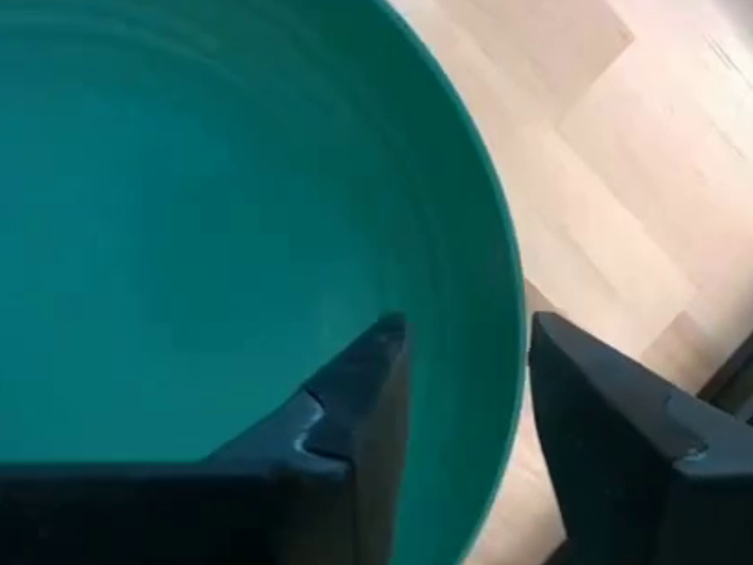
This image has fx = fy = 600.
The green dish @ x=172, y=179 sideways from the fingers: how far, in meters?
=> 0.085 m to the left
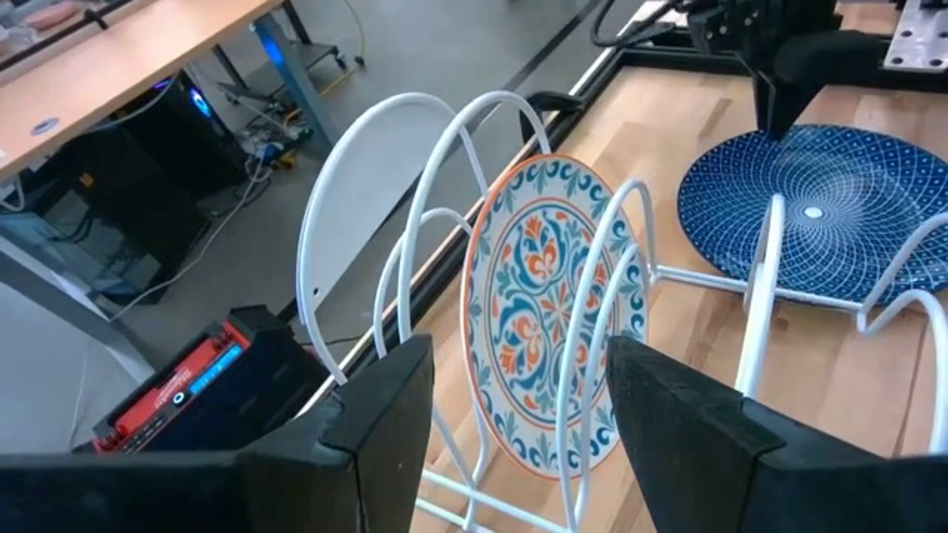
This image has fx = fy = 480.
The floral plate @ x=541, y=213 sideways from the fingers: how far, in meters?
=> 0.028 m to the right
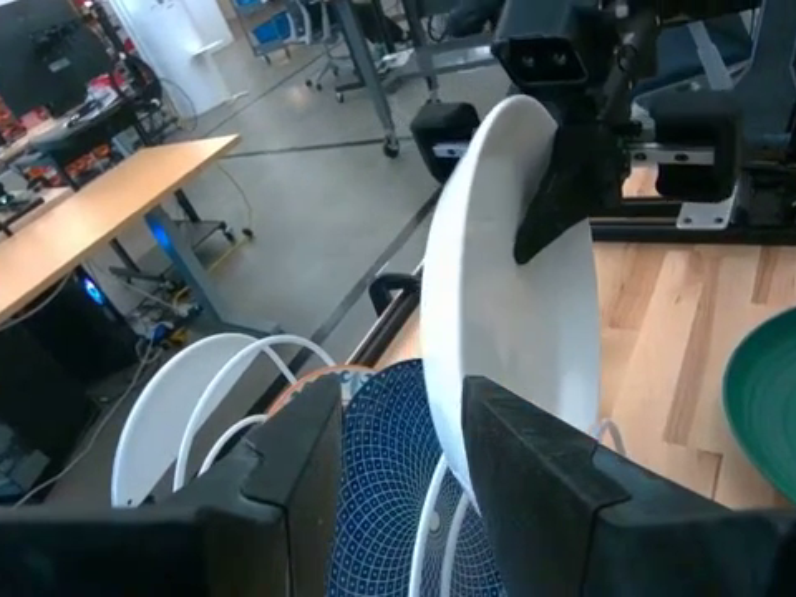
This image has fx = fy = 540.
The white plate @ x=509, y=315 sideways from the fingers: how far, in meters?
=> 0.073 m to the right
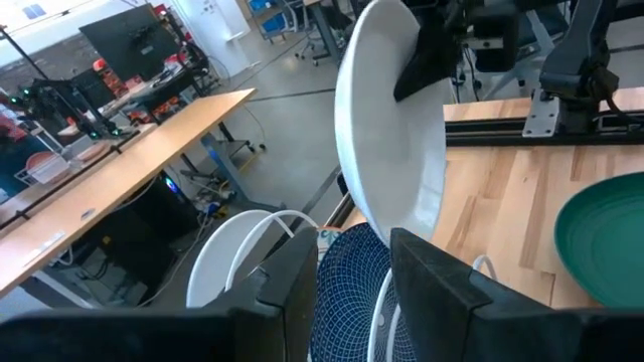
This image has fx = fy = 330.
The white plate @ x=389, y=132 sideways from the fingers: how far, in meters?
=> 0.051 m to the right
